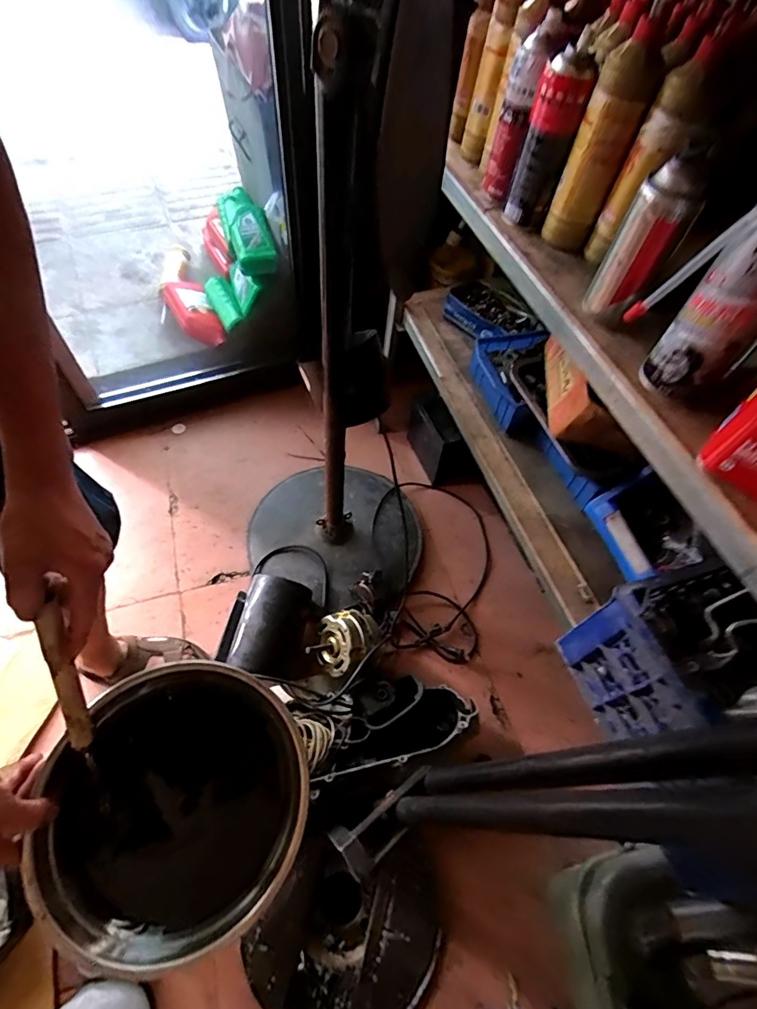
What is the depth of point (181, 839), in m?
0.427
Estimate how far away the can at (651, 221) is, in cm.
46.2
